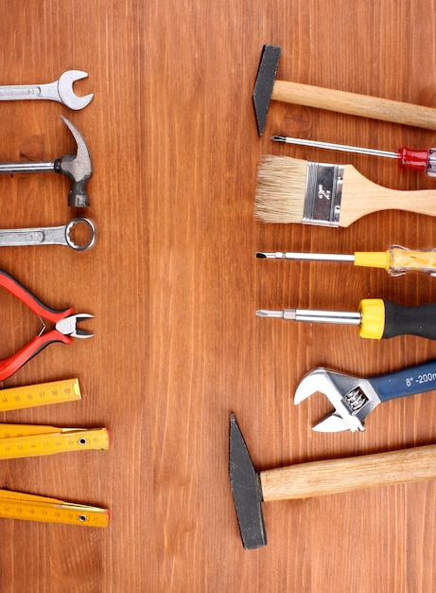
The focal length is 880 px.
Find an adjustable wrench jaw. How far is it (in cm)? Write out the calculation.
Location: (340, 398)
Edge pixels: (301, 381), (369, 412)
Size in the image = √((369 − 301)² + (412 − 381)²) = 75 px
Physical size ≈ 6.0 cm
Depth = focal length × physical size / size in the image = 880 × 6.0 / 75 = 70.4 cm
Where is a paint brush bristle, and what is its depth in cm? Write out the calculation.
Location: (280, 189)
Edge pixels: (277, 222), (284, 156)
Size in the image = √((284 − 277)² + (222 − 156)²) = 66 px
Physical size ≈ 5.2 cm
Depth = focal length × physical size / size in the image = 880 × 5.2 / 66 = 69.3 cm
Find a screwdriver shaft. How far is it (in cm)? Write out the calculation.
Location: (337, 147)
Edge pixels: (271, 137), (400, 156)
Size in the image = √((400 − 271)² + (156 − 137)²) = 130 px
Physical size ≈ 10.4 cm
Depth = focal length × physical size / size in the image = 880 × 10.4 / 130 = 70.4 cm
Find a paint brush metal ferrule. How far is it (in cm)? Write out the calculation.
Location: (322, 194)
Edge pixels: (321, 224), (325, 164)
Size in the image = √((325 − 321)² + (224 − 164)²) = 60 px
Physical size ≈ 4.8 cm
Depth = focal length × physical size / size in the image = 880 × 4.8 / 60 = 70.4 cm
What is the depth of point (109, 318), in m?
0.73
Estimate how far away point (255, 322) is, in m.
0.73
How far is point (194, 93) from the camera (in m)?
0.72
